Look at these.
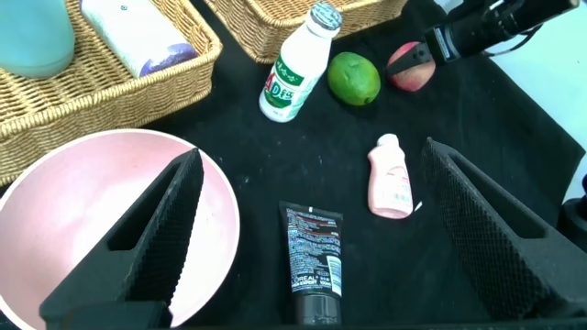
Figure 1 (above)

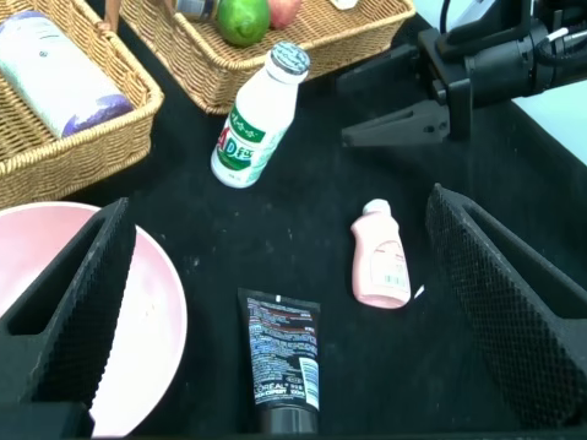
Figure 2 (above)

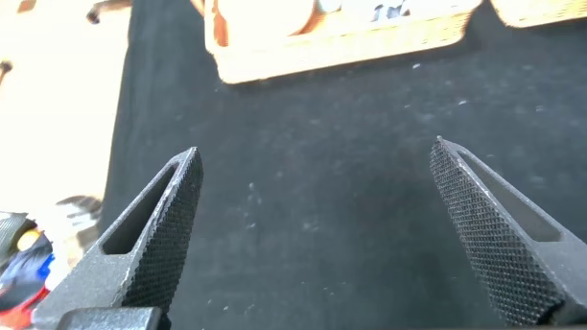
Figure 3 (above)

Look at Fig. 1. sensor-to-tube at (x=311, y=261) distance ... 27 centimeters
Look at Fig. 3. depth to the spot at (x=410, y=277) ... 35 centimeters
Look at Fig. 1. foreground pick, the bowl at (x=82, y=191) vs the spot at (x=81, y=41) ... the bowl at (x=82, y=191)
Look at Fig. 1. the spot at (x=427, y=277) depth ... 34 centimeters
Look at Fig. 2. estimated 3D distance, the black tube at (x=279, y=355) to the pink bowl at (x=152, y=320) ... 10 centimeters
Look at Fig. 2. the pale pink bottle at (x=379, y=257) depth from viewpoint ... 38 centimeters
